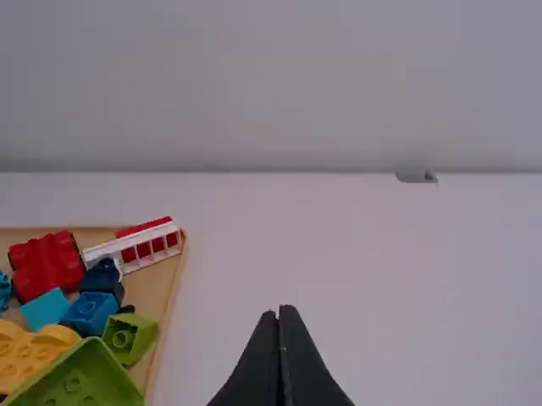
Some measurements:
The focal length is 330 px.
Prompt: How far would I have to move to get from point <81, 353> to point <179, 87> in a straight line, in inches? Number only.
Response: 16.2

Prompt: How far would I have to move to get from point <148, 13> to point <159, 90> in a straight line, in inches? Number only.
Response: 4.2

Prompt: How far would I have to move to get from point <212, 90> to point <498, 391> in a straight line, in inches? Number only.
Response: 19.9

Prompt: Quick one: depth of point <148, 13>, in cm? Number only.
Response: 46.2

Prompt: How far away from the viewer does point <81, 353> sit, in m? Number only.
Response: 0.225

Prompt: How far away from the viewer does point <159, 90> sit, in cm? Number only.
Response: 52.0

